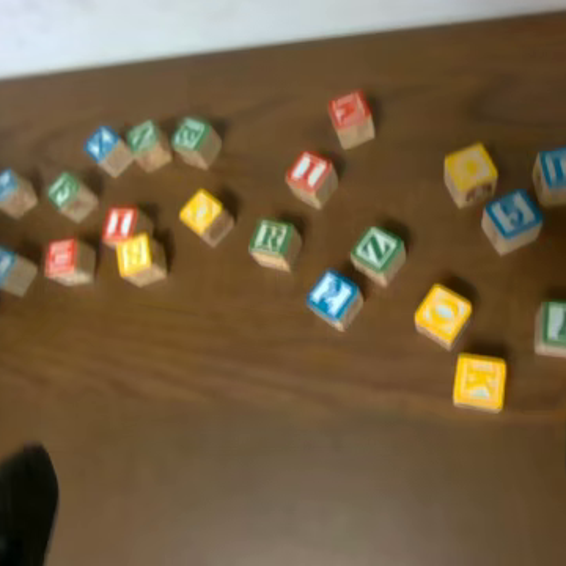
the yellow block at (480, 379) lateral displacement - Right: 11.9 cm.
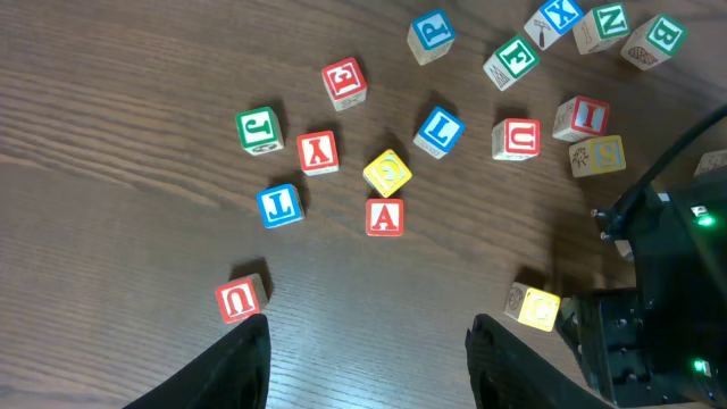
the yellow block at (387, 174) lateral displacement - Right: 1.8 cm.
